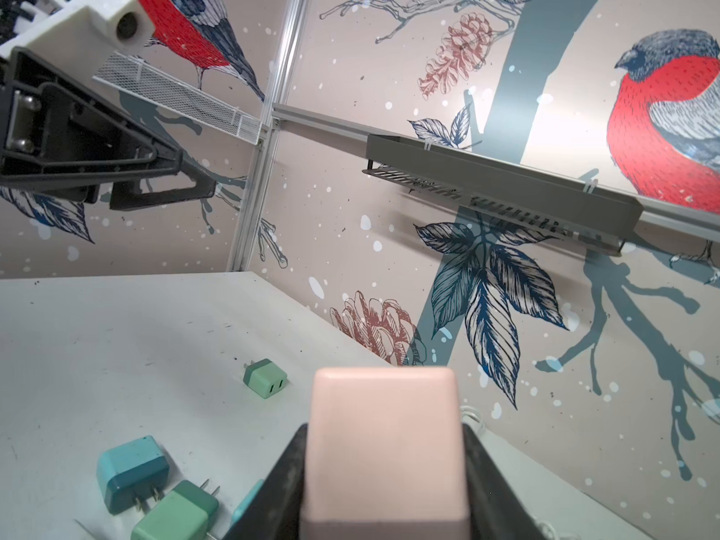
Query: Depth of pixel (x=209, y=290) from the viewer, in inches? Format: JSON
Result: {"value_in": 27.6}
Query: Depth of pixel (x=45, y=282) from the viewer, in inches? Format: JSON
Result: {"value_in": 21.4}
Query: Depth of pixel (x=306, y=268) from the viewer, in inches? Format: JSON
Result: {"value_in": 31.8}
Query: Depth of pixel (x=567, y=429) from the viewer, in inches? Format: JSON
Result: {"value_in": 19.5}
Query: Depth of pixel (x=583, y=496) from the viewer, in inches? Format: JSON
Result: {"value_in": 17.4}
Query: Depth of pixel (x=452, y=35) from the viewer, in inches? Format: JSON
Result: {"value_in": 23.5}
